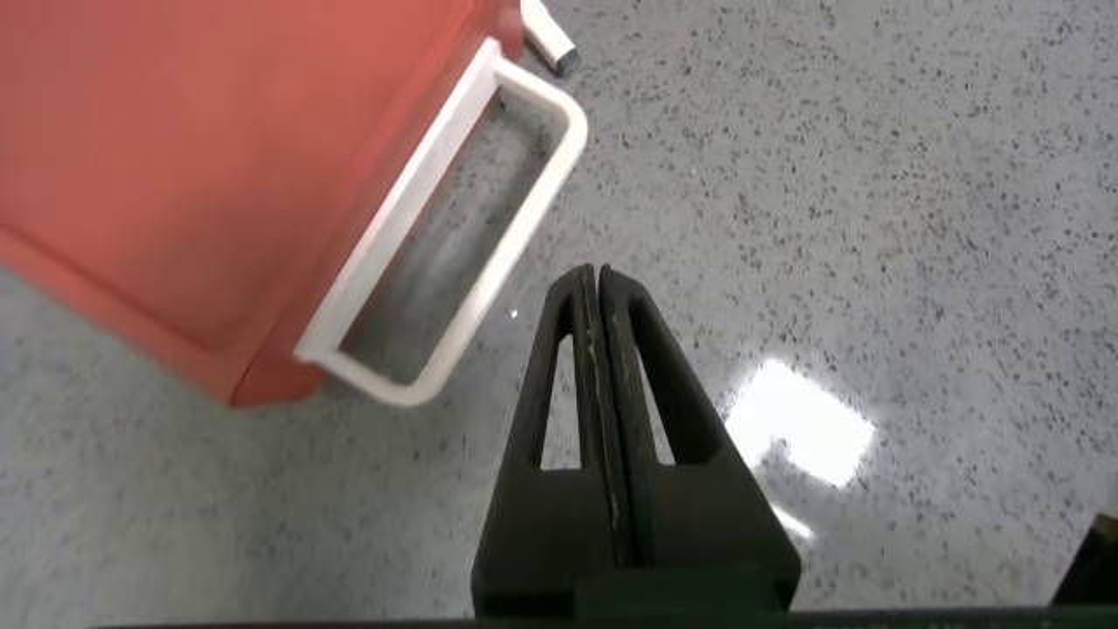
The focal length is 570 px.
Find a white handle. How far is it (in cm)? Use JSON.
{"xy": [491, 72], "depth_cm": 23.9}
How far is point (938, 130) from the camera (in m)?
0.28
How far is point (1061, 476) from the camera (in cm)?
26.4
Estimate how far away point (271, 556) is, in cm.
26.3
